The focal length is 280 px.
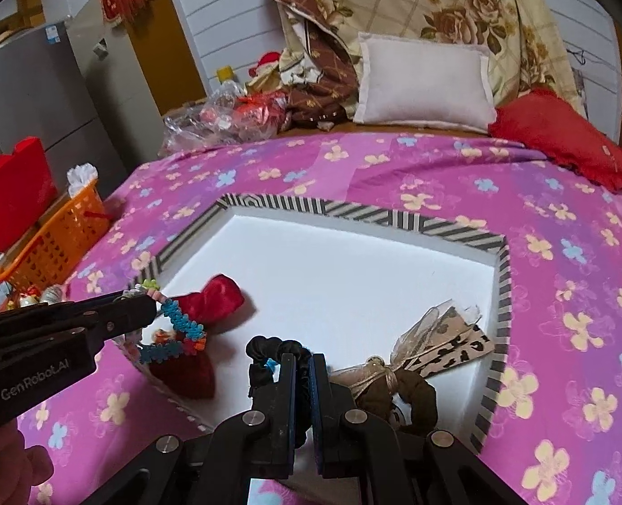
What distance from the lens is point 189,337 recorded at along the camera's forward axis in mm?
147

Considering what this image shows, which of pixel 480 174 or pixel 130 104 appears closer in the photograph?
pixel 480 174

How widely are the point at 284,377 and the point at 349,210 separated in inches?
7.90

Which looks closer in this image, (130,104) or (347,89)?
(347,89)

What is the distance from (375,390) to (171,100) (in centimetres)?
146.7

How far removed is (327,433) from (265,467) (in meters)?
0.021

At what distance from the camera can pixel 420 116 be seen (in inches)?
25.37

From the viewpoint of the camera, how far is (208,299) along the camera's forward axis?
0.222 metres

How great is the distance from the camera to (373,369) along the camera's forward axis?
0.150 meters

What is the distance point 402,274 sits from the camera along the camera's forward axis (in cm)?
23.2

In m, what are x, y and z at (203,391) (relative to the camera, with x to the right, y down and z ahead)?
(-0.079, 0.099, 0.172)

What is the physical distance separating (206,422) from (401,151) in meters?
0.450

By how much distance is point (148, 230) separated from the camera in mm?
428

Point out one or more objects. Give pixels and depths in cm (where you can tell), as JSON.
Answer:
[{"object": "red satin bow", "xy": [215, 301], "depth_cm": 21.9}, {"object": "multicoloured flower-bead bracelet", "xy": [181, 322]}, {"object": "black scrunchie", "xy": [266, 350], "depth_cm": 14.2}, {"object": "orange basket", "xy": [55, 242]}]

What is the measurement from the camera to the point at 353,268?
0.817 ft

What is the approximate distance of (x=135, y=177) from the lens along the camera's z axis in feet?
2.158

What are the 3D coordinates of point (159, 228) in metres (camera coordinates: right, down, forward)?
(-0.253, -0.048, 0.418)

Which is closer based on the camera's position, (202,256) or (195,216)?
(202,256)
